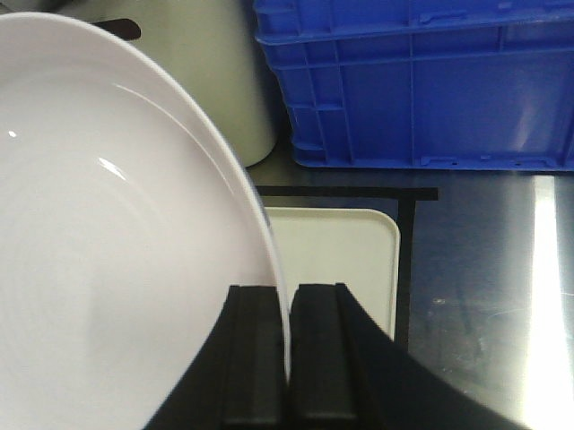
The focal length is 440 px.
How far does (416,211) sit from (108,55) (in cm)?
36.3

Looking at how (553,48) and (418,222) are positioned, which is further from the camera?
(418,222)

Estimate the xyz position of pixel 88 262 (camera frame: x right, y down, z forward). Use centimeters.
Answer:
(-7.4, 2.3, 16.8)

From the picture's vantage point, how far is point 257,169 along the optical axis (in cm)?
54.5

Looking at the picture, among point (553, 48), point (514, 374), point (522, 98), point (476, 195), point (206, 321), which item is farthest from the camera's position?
point (476, 195)

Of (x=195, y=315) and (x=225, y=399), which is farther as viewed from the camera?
(x=195, y=315)

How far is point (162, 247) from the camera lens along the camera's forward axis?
6.42 inches

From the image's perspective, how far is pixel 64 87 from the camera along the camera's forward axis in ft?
0.517

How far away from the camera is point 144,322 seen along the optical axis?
6.32 inches

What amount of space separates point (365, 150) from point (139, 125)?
361mm

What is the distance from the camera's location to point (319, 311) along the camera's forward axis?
0.100 metres

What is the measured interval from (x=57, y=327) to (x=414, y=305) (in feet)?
0.946

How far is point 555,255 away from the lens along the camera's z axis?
38.0 centimetres

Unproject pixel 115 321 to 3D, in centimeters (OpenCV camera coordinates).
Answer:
(-6.2, 4.4, 16.3)

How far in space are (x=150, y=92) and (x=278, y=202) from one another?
36.1 centimetres

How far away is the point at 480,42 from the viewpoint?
0.368m

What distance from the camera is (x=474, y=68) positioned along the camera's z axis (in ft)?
1.268

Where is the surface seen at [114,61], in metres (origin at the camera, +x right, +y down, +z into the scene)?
(-0.053, -0.043, 0.138)

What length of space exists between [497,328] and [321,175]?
9.52 inches

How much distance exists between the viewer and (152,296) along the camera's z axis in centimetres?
16.2

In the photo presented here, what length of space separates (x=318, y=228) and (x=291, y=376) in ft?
1.222

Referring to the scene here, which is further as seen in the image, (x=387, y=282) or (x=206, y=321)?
(x=387, y=282)

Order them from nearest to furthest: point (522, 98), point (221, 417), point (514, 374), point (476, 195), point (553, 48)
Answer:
point (221, 417) → point (514, 374) → point (553, 48) → point (522, 98) → point (476, 195)
